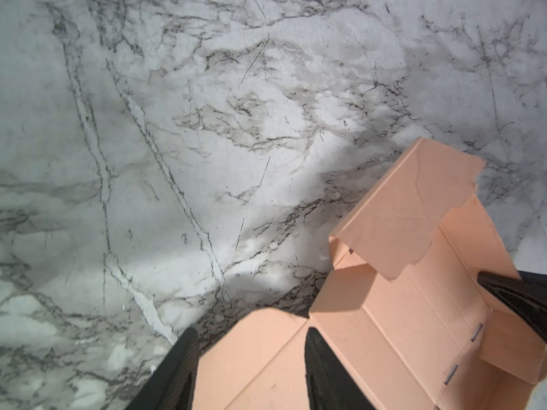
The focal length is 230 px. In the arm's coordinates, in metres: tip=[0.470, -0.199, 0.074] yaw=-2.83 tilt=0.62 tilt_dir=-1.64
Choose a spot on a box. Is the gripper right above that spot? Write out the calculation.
Box: at (428, 342)
Spot straight below the gripper: (223, 297)
Gap right in the image ≈ 0.170 m
Gap up in the image ≈ -0.044 m
Image right, in the arm's axes = (cos(yaw), sin(yaw)) = (cos(-2.83), sin(-2.83)) = (-0.952, -0.307)
Image up, in the arm's axes = (-sin(yaw), cos(yaw)) = (0.307, -0.952)
Move = gap right * image right + gap up * image up = 0.170 * (-0.952, -0.307) + (-0.044) * (0.307, -0.952) = (-0.175, -0.010) m
New position = tip + move = (0.470, -0.199) + (-0.175, -0.010) = (0.295, -0.209) m
Distance to move = sqrt((-0.175)^2 + (-0.010)^2) = 0.175 m
Lined up (within 0.02 m)? 0.175 >= 0.02, so no
